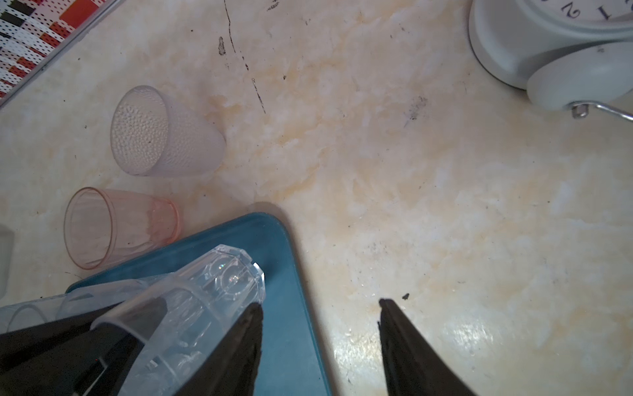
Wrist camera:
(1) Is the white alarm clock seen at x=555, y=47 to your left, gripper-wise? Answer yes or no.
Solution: No.
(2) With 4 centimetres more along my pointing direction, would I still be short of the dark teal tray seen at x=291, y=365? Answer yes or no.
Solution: Yes.
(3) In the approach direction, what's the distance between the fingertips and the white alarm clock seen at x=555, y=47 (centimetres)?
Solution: 10.0 centimetres.
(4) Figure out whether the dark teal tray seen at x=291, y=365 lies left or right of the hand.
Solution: Left.
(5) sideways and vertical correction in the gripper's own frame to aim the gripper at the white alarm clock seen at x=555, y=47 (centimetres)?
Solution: Right 14.6 centimetres; up 10.3 centimetres.
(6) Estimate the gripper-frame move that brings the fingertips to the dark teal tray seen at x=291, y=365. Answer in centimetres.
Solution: Left 2.8 centimetres; down 15.6 centimetres; forward 6.6 centimetres.
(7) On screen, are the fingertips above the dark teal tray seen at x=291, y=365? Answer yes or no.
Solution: Yes.
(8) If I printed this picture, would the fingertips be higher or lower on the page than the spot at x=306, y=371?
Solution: Higher.
